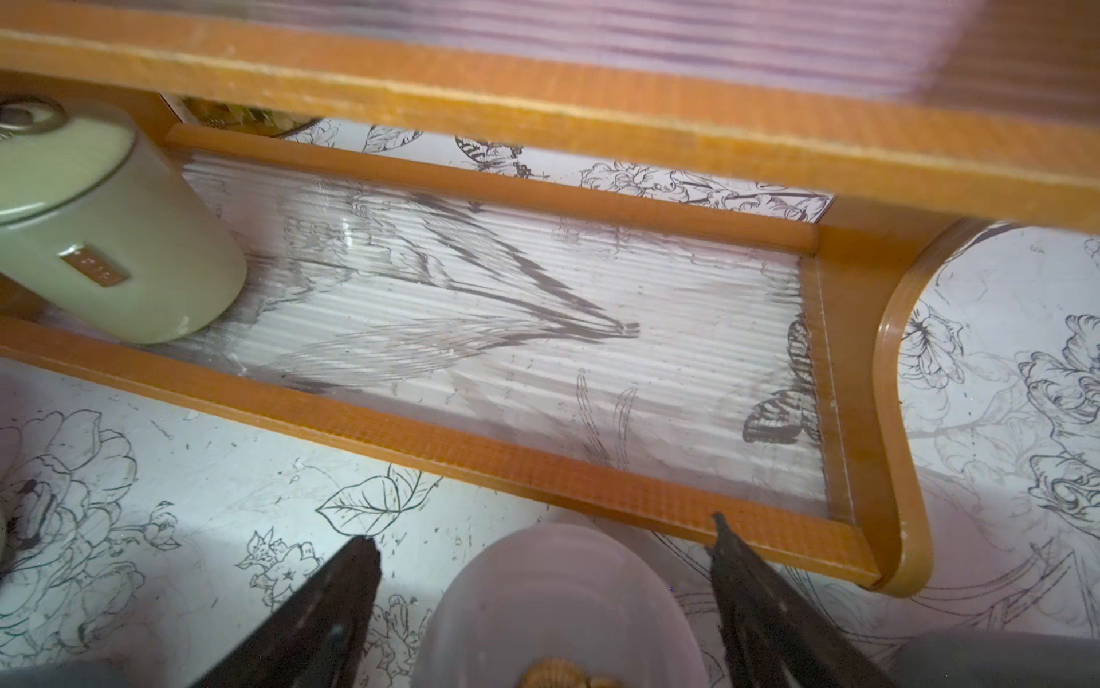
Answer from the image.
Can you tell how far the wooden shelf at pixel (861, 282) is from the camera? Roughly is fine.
Depth: 8 in.
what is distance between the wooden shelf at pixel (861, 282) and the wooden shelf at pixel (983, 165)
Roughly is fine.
Just about 6 in.
